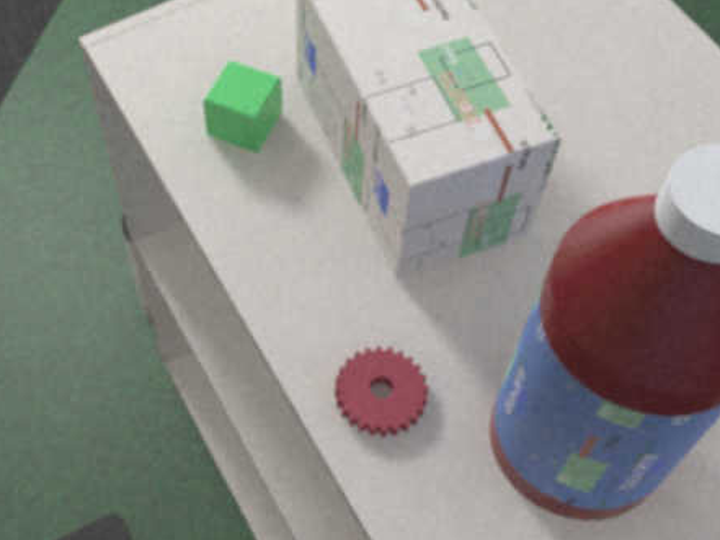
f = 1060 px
### Please identify which of the gear at (374, 408) and the spot at (683, 194) is nearest the camera.
I'd say the spot at (683, 194).

### The box at (420, 105) closer than 20 centimetres to the lens? Answer yes or no.
No.

### I'm wondering how far the bottle at (644, 335) is from the box at (420, 105).
15.8 centimetres

### Quick one: depth of the bottle at (644, 335)?
Depth: 31.8 centimetres.

### How far is the spot at (346, 170) located from the gear at (374, 408)?
Roughly 12.0 centimetres.

### Guess how far the spot at (346, 170) is from the lens.
50.0 centimetres or so.

### Depth reading at the spot at (276, 49)?
Approximately 54.6 centimetres.

